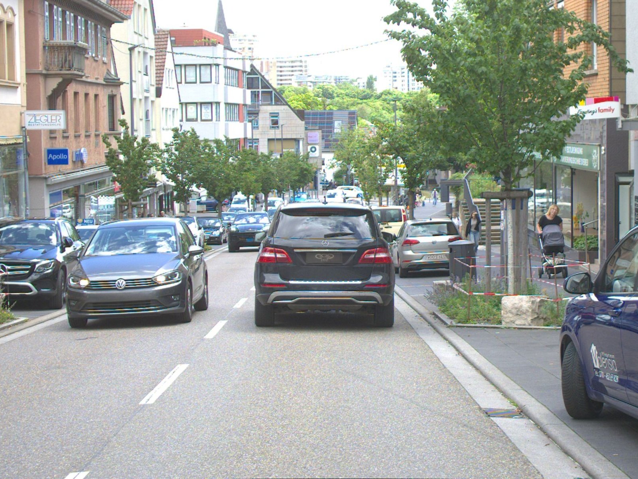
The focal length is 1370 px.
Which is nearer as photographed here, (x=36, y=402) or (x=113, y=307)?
(x=36, y=402)

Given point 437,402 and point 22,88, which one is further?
point 22,88

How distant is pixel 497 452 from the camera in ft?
28.8

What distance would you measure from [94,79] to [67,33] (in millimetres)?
5791

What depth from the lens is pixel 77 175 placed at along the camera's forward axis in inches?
1910

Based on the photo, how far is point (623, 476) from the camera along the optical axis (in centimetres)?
792

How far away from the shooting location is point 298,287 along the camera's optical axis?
17.3 metres

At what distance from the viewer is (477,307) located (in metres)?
19.4

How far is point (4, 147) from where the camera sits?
40.7 meters

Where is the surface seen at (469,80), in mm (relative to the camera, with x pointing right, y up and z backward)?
(2168, 2285, -19670)

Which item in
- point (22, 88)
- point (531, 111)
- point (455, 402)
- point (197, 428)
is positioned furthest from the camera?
point (22, 88)

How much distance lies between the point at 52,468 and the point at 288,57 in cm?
3666

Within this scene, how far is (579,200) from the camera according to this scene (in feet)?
120

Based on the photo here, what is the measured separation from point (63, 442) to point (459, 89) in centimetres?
1094

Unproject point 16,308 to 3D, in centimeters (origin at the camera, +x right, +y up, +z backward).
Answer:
(-477, -108, -2165)

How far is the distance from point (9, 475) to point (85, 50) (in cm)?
3967

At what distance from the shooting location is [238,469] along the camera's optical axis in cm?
824

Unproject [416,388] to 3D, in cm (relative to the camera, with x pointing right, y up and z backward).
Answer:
(87, -132, -1219)

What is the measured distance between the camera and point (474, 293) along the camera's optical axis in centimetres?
2036

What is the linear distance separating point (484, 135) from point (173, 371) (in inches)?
315

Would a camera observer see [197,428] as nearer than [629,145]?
Yes

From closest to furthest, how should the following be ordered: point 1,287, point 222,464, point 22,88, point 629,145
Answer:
point 222,464, point 1,287, point 629,145, point 22,88

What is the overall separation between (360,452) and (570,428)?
175 centimetres
